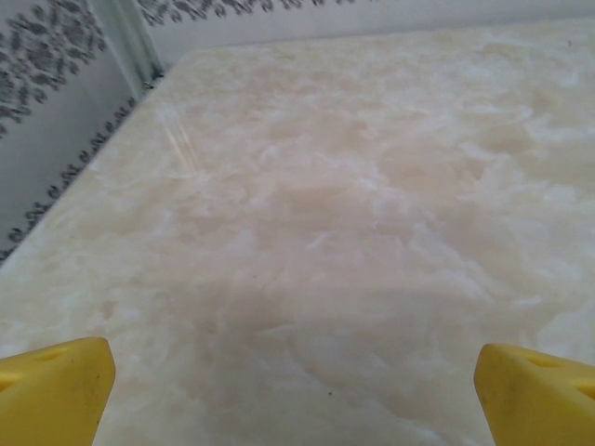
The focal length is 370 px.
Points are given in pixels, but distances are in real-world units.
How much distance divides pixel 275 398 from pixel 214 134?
23.9 centimetres

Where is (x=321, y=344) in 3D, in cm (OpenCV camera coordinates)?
(1.5, 6.0, 18.5)

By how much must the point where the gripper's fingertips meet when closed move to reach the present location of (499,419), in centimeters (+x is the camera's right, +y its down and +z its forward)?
(4.8, 1.1, -0.9)

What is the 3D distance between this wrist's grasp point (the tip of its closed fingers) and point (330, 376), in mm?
90

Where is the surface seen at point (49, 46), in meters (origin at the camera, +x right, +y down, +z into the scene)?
(-0.249, -0.185, 0.373)

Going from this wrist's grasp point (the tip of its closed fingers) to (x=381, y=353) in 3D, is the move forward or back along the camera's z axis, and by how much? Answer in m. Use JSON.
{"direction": "forward", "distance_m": 0.084}

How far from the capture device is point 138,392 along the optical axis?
18.4 centimetres

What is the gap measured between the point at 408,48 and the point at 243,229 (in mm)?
280

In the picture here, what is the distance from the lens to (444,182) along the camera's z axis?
245 millimetres

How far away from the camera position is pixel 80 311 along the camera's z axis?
0.736 feet

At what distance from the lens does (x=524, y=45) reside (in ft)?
1.14

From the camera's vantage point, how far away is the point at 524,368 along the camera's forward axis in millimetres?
76

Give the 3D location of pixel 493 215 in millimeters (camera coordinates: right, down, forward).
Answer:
(123, -7, 221)

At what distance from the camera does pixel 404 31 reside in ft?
1.36

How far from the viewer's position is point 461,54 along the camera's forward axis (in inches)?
14.02

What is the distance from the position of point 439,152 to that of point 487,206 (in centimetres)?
6.0

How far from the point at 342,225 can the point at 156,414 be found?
0.483 ft

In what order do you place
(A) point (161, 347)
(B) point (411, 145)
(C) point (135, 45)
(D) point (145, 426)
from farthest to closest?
(C) point (135, 45) > (B) point (411, 145) > (A) point (161, 347) > (D) point (145, 426)

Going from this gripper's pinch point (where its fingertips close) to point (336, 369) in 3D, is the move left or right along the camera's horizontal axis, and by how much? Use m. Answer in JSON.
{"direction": "right", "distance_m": 0.021}

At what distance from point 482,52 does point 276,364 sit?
0.35 m

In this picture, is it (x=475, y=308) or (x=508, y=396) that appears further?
(x=475, y=308)

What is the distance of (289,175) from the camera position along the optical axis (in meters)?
0.28

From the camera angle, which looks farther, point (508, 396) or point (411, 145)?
point (411, 145)

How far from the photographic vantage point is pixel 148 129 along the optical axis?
360 millimetres

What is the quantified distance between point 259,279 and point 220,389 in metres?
0.07

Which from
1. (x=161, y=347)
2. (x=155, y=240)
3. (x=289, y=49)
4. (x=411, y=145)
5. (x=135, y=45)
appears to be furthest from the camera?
(x=135, y=45)

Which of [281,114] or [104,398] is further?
[281,114]
